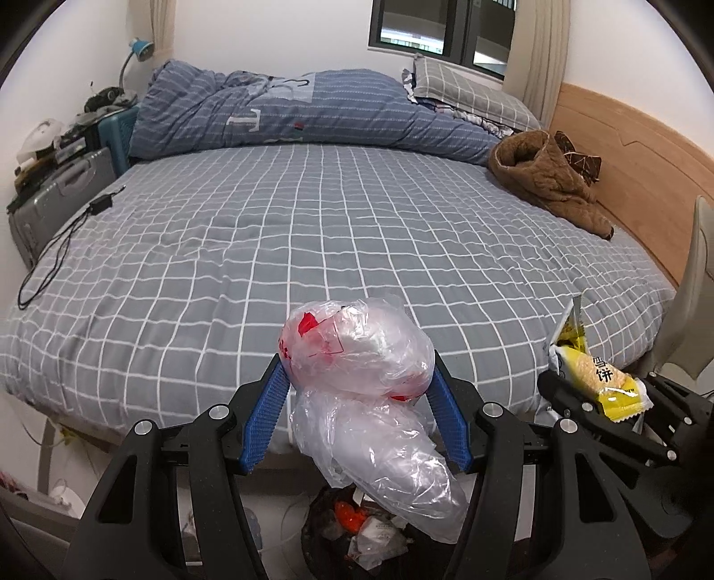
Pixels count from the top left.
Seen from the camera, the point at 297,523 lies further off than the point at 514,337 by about 0.18 meters.
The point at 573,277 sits 0.43 meters from the camera.
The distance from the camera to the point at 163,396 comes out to 0.22 meters.
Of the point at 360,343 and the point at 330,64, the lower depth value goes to the point at 360,343.
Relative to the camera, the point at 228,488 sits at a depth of 0.05 meters.
